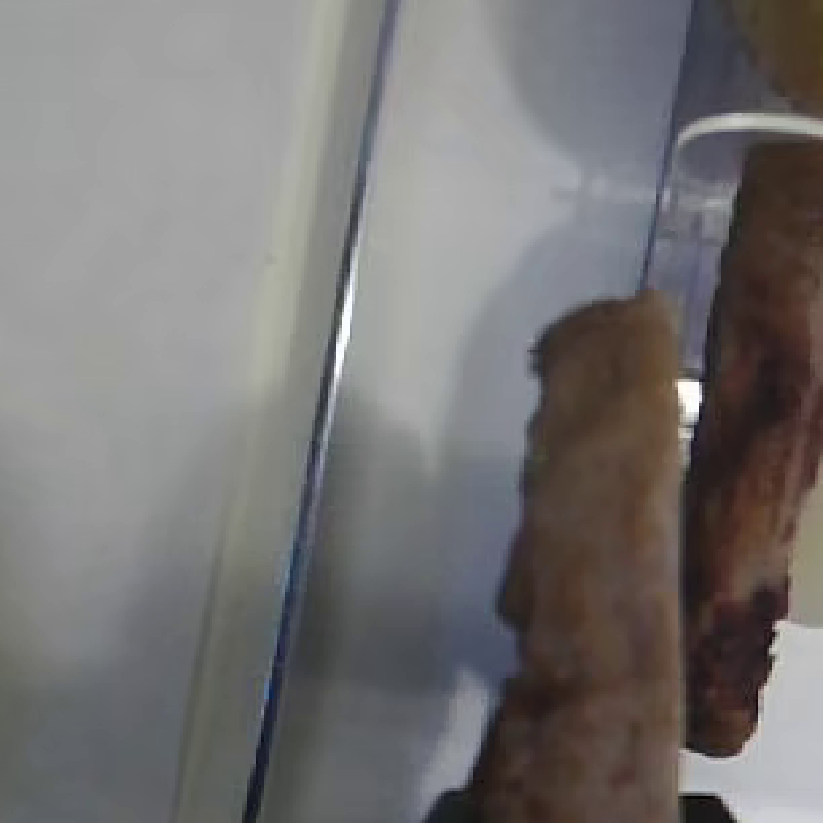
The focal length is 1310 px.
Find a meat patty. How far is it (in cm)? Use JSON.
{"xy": [773, 345], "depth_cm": 16.1}
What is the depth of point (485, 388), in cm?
25.2
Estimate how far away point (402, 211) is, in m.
0.250
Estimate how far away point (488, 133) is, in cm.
24.9
